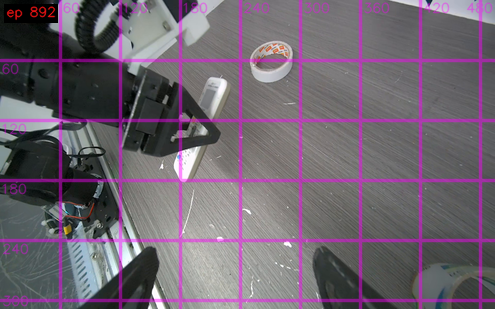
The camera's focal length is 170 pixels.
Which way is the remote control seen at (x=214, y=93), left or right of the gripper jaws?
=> Going by the photo, left.
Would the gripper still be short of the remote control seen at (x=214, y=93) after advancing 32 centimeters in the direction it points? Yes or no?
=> no
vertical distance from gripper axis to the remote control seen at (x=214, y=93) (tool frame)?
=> 5.6 centimeters up.
